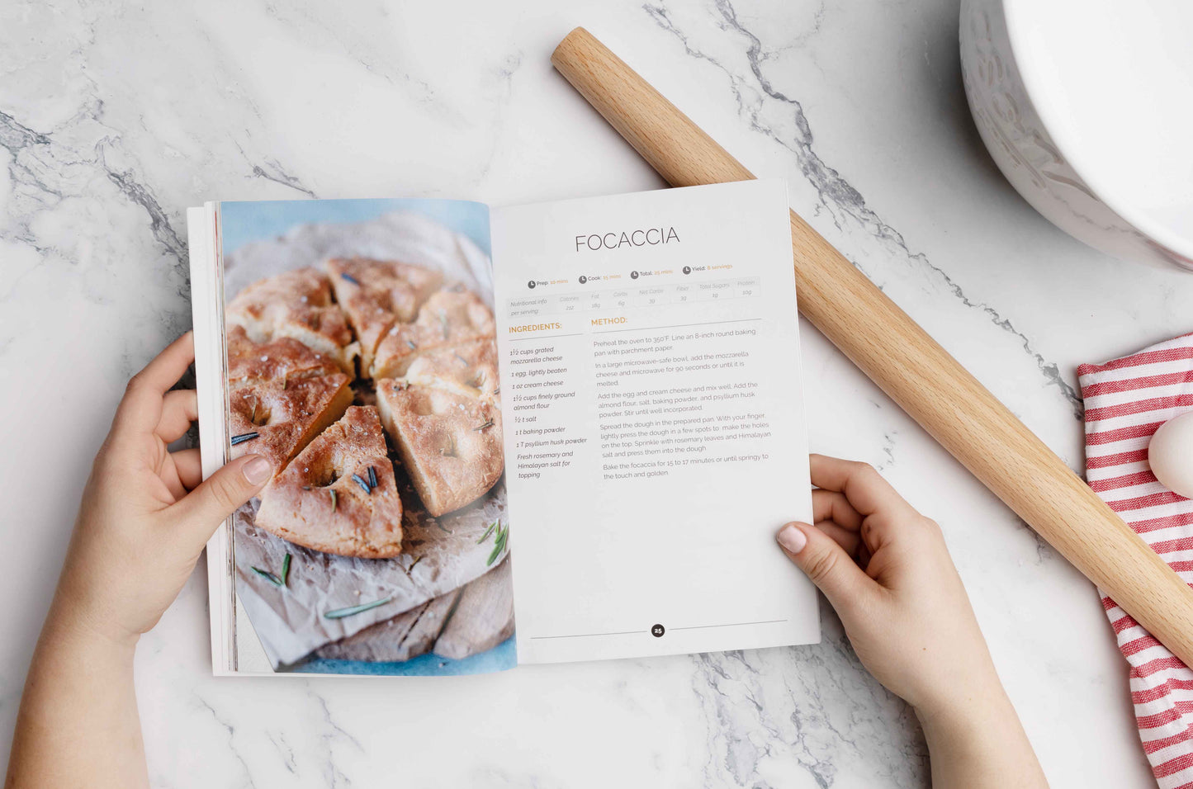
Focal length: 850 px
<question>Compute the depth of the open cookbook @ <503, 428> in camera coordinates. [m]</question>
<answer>0.406 meters.</answer>
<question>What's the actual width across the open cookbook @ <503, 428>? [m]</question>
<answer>Around 0.283 meters, I'd say.</answer>
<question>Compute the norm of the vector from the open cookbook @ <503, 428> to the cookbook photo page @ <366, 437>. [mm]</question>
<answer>I'd say 63 millimeters.</answer>
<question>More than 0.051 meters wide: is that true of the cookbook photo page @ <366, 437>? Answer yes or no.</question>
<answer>Yes.</answer>
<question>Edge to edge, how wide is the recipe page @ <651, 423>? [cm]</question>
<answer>That'd be about 14.1 centimeters.</answer>
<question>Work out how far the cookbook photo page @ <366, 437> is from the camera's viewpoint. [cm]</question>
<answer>About 38.9 centimeters from the camera.</answer>
